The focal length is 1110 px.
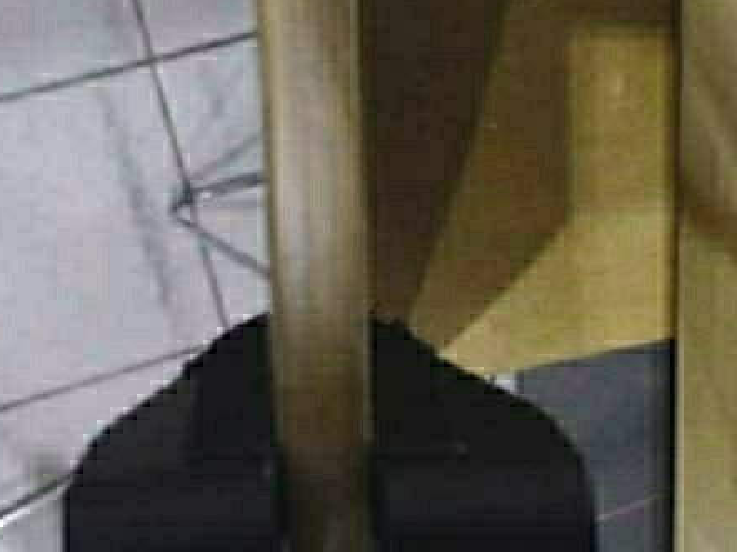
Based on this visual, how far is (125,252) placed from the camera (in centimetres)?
87.7

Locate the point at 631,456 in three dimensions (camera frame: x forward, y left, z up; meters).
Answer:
(1.133, -0.271, -0.186)

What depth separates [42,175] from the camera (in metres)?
0.827

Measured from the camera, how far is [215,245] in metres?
0.889

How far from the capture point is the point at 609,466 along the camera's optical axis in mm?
1147

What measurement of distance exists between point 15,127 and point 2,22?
7.6cm

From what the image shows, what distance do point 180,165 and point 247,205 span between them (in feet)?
0.211

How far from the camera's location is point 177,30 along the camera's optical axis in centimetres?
80.8

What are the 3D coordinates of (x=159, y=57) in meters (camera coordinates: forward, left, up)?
(0.812, 0.152, 0.159)

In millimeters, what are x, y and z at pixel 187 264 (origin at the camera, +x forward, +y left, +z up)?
(898, 146, 9)

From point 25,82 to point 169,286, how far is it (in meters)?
0.199

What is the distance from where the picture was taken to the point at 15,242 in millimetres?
845

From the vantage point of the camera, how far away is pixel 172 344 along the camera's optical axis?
92.7 centimetres

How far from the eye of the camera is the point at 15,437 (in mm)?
922

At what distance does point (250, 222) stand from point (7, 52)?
0.226m

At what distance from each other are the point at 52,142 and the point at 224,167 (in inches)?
5.12

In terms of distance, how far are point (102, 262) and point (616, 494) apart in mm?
610

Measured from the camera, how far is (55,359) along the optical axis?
0.901 meters
